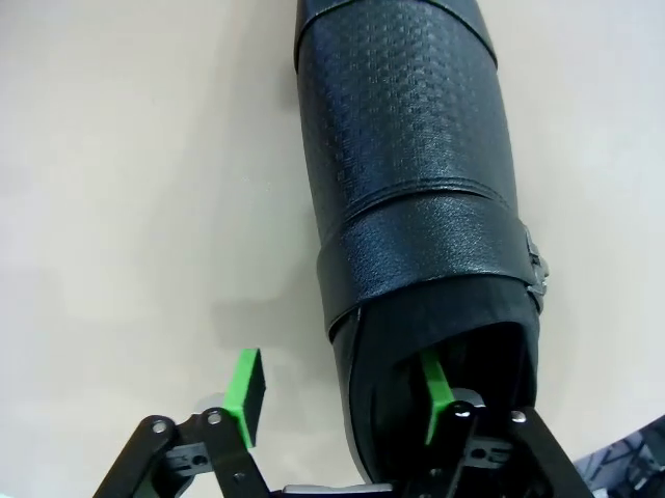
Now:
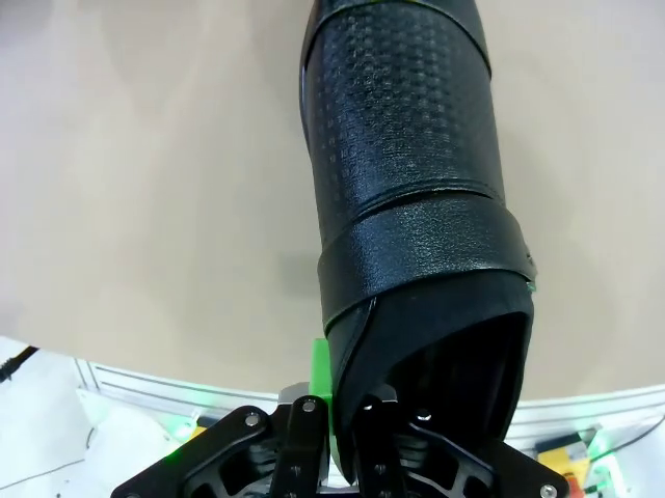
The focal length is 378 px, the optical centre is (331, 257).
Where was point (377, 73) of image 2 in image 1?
moved
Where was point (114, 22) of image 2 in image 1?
out of view
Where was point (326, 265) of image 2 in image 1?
on the gripper
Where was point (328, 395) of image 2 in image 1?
on the gripper
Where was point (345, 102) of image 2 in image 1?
moved
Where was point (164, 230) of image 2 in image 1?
out of view
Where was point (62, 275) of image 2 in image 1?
out of view
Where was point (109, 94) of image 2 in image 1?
out of view
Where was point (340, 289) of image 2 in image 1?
on the gripper
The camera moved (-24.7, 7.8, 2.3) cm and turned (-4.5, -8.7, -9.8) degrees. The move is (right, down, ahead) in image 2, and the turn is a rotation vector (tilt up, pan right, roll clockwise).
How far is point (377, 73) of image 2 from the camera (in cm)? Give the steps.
In image 1: it moved, so can't triangulate
Estimated depth ≈ 10.6 cm
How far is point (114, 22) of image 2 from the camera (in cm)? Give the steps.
In image 1: out of view, so can't triangulate
Estimated depth ≈ 18.4 cm
